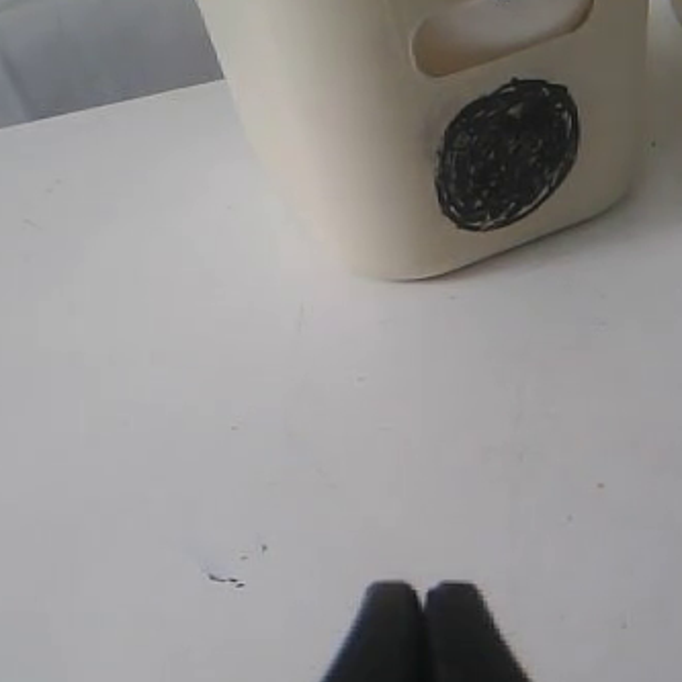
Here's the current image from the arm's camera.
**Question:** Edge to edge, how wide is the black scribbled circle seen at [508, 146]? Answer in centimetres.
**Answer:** A grasp on the black scribbled circle seen at [508, 146] requires a jaw opening of about 6.9 centimetres.

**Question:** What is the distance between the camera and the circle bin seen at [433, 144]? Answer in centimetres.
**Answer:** In this image, the depth of the circle bin seen at [433, 144] is roughly 41.4 centimetres.

